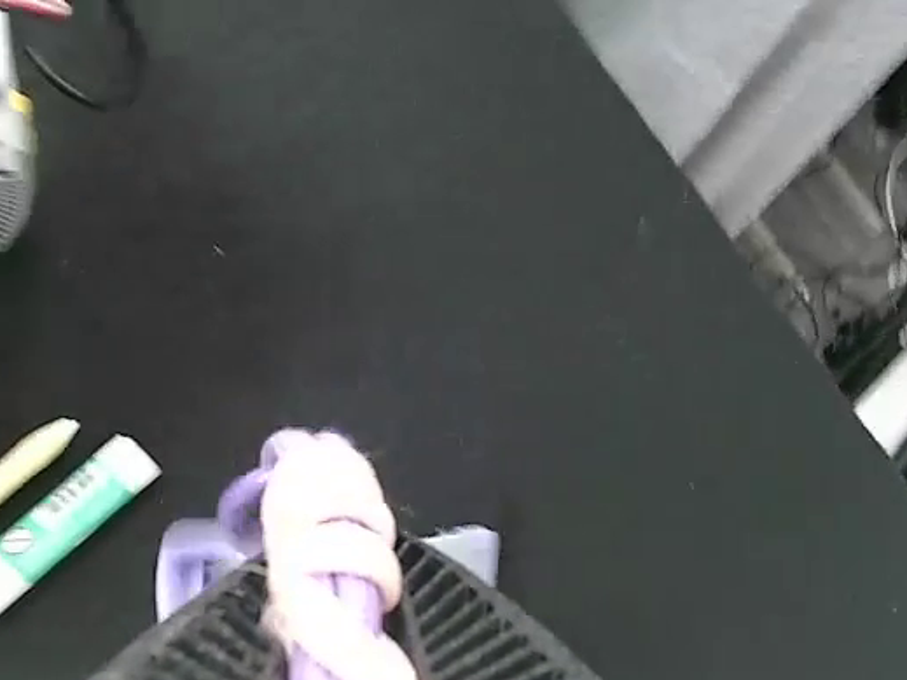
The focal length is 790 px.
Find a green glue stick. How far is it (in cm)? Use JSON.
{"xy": [121, 471], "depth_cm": 29.9}
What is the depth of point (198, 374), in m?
0.324
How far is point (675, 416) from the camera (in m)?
0.389
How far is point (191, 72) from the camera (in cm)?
34.4
